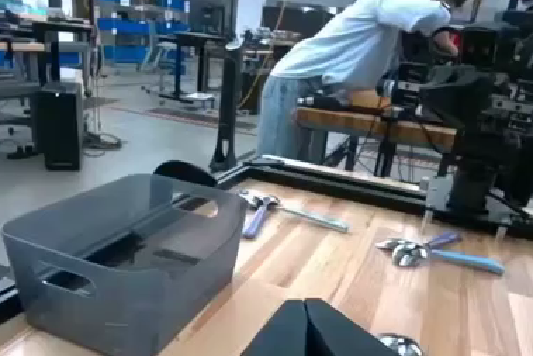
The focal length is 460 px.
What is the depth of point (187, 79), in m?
5.728
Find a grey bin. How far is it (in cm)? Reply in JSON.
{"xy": [124, 252], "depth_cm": 48.7}
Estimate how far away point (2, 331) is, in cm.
35.6
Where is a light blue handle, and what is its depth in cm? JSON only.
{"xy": [483, 263], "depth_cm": 56.2}
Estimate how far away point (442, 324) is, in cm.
44.0
